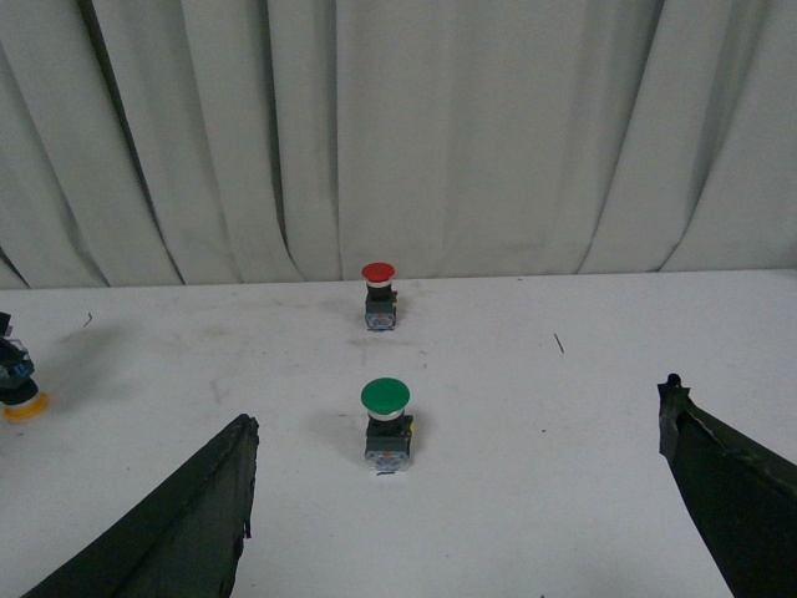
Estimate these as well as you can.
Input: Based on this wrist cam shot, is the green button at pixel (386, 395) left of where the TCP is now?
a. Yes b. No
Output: a
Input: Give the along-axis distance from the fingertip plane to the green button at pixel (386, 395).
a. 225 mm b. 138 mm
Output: a
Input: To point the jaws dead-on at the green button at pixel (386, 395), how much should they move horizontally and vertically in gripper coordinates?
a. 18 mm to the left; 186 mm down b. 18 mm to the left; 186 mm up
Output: a
